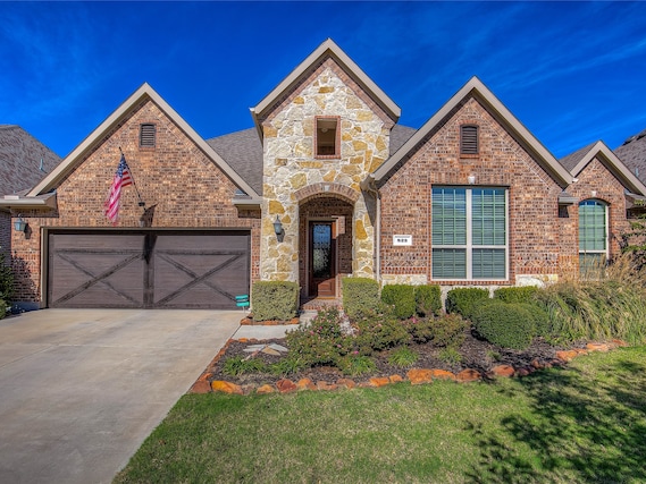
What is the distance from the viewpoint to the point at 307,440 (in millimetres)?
3141

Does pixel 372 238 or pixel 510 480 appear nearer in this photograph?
pixel 510 480

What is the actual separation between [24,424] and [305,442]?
302 centimetres

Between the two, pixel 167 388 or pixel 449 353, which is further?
pixel 449 353

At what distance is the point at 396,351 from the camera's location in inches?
212

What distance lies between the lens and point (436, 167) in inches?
337

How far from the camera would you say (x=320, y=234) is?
12.2 m

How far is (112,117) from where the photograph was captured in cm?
979

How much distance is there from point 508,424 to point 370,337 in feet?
7.49

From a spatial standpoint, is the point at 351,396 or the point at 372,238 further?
the point at 372,238

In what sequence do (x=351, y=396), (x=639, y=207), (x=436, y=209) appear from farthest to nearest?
(x=639, y=207) > (x=436, y=209) > (x=351, y=396)

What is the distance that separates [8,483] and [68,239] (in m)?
9.51

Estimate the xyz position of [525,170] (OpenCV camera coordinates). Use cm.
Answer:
(527, -187, 865)

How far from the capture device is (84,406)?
389cm

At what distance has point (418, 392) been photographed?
4210 mm

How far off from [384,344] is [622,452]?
3011 mm

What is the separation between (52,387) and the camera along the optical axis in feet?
14.6

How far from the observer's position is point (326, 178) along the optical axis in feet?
31.1

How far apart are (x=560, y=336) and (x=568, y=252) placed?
3.76 m

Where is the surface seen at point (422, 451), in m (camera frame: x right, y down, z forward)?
(0.90, 1.89, 2.98)

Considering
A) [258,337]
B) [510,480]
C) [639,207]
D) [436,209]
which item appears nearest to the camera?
[510,480]

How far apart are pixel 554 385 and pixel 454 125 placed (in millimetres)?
6549

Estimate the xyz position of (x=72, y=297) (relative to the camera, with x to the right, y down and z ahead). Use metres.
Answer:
(-7.67, 1.70, 10.13)
